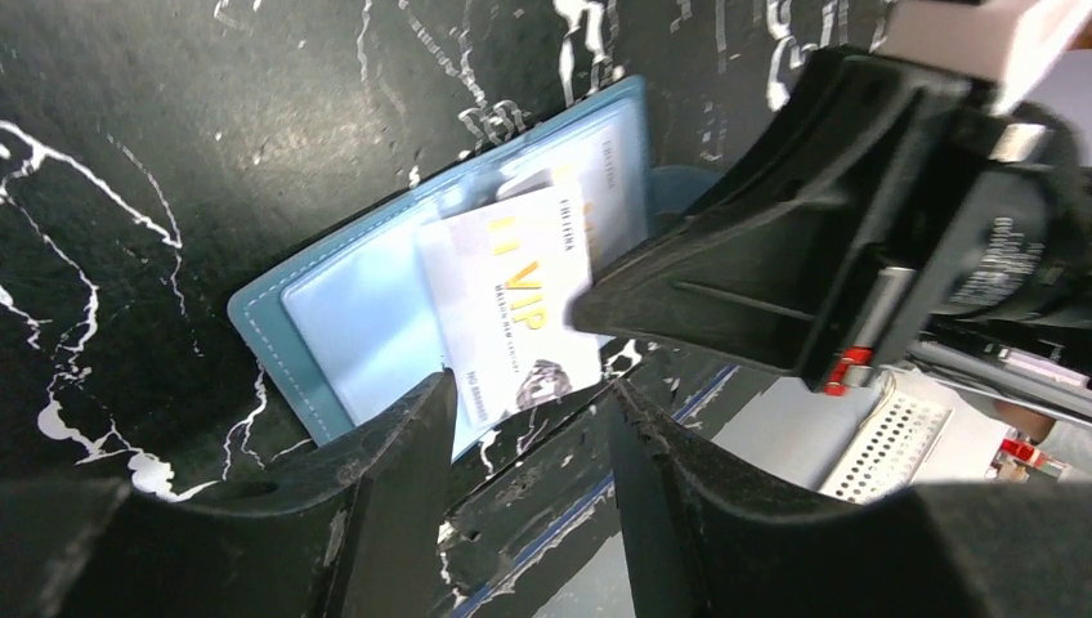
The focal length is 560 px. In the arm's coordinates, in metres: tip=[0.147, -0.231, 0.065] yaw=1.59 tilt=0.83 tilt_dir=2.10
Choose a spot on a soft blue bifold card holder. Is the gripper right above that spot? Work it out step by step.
Soft blue bifold card holder: pixel (335, 321)
Where the gripper would land: (430, 319)
Gap right in the image: about -0.030 m
Gap up in the image: about 0.011 m
Image right, in the arm's axes = (cos(yaw), sin(yaw)) = (cos(1.59), sin(1.59)) = (-0.019, 1.000)
Image up, in the arm's axes = (-sin(yaw), cos(yaw)) = (-1.000, -0.019)
Move = gap right * image right + gap up * image up = -0.030 * (-0.019, 1.000) + 0.011 * (-1.000, -0.019) = (-0.010, -0.030) m
Goal = tip + move = (0.147, -0.231) + (-0.010, -0.030) = (0.137, -0.261) m
Distance to move = sqrt((-0.010)^2 + (-0.030)^2) = 0.032 m
Lined up (within 0.02 m)? 0.032 >= 0.02, so no
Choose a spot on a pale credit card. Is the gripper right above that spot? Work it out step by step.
Pale credit card: pixel (506, 260)
Where the gripper would land: (430, 319)
Gap right in the image: about 0.024 m
Gap up in the image: about 0.017 m
Image right, in the arm's axes = (cos(yaw), sin(yaw)) = (cos(1.59), sin(1.59)) = (-0.019, 1.000)
Image up, in the arm's axes = (-sin(yaw), cos(yaw)) = (-1.000, -0.019)
Move = gap right * image right + gap up * image up = 0.024 * (-0.019, 1.000) + 0.017 * (-1.000, -0.019) = (-0.017, 0.024) m
Goal = tip + move = (0.147, -0.231) + (-0.017, 0.024) = (0.130, -0.207) m
Distance to move = sqrt((-0.017)^2 + 0.024^2) = 0.029 m
Lined up (within 0.02 m)? 0.029 >= 0.02, so no
